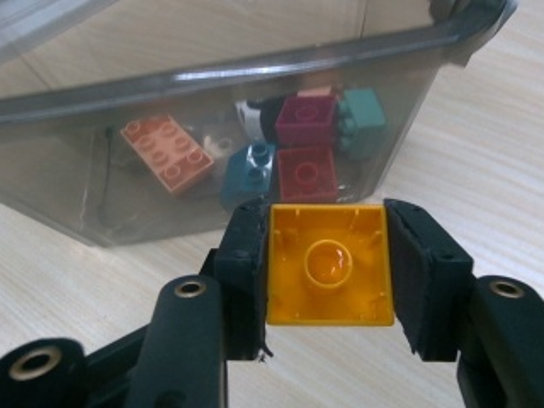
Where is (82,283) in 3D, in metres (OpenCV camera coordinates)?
(-0.111, 0.047, 0.225)

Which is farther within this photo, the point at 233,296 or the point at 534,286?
the point at 534,286

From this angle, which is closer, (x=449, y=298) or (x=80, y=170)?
(x=449, y=298)

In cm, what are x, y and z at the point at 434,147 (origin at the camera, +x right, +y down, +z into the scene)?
(11.0, -3.9, 24.4)

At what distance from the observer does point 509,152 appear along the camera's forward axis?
0.236 meters

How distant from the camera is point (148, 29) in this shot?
1.030 ft

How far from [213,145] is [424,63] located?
0.081 m

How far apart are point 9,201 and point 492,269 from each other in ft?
0.809

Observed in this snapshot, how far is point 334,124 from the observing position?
0.149m

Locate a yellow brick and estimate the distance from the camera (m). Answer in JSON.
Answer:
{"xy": [328, 264], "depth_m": 0.099}

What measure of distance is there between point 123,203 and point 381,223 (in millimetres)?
133

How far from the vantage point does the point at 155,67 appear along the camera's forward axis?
0.305m

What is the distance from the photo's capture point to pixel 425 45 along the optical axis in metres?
0.108

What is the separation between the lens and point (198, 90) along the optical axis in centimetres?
10.8

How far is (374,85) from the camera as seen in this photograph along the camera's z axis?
0.132 meters

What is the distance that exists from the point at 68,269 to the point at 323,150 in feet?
0.562

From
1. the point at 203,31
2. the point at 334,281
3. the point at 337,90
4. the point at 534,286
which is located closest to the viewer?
the point at 334,281

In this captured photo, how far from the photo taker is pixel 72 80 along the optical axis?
0.265 meters
